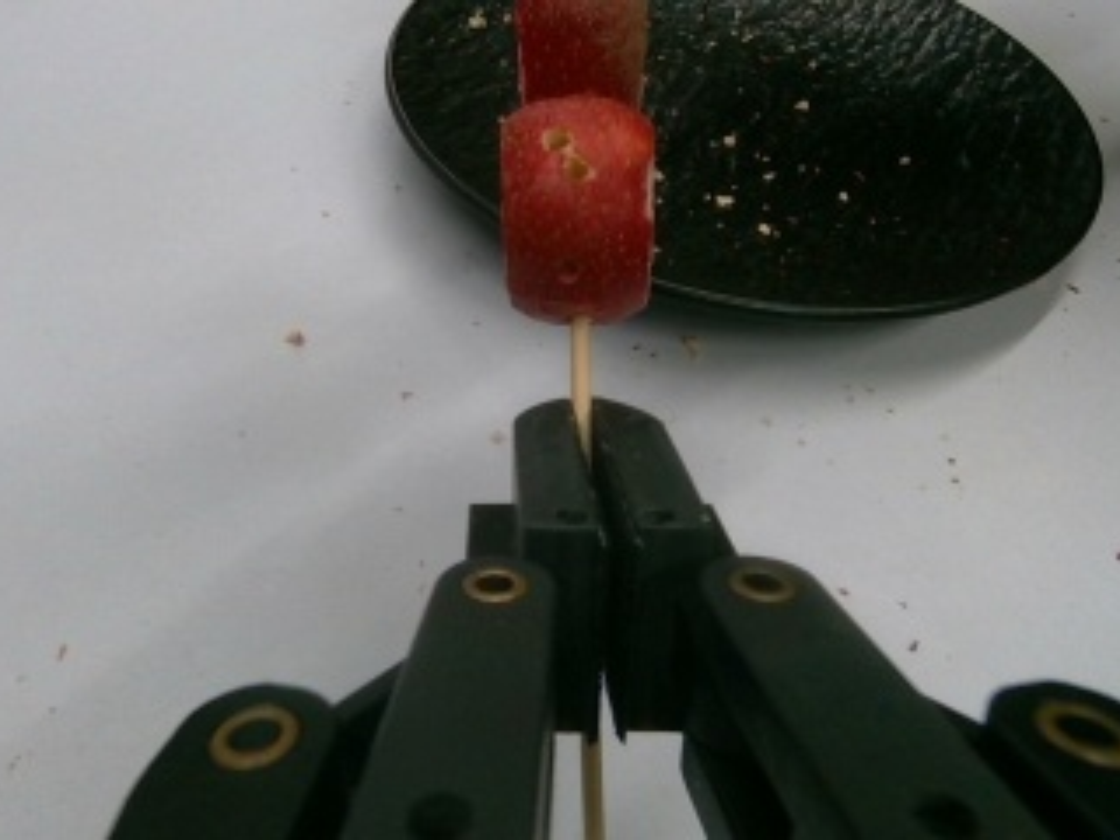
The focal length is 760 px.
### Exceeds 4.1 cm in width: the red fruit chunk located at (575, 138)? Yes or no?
no

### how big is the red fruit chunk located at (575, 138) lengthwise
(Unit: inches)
Around 1.0 in long.

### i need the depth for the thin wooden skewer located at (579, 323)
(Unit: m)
Approximately 0.099 m.

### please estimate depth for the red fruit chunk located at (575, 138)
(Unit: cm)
The red fruit chunk located at (575, 138) sits about 8.8 cm away.

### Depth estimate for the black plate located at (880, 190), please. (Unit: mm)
Close to 216 mm.

